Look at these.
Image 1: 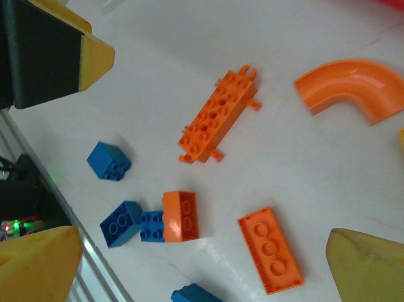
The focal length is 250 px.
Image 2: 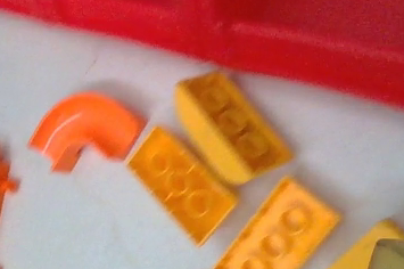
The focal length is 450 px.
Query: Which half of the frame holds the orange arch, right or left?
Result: left
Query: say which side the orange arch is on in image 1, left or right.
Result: right
